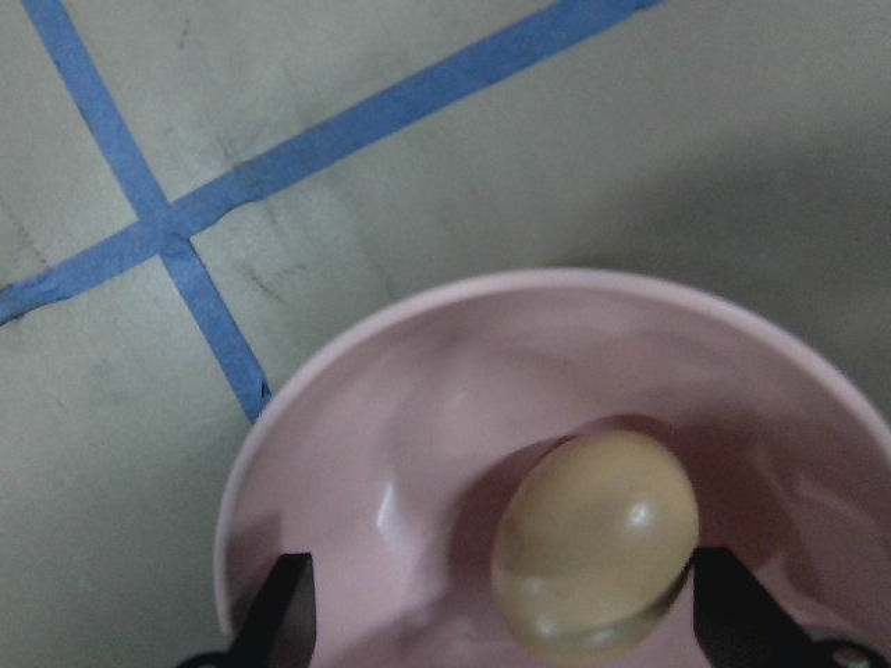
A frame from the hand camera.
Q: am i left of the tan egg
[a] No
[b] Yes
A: b
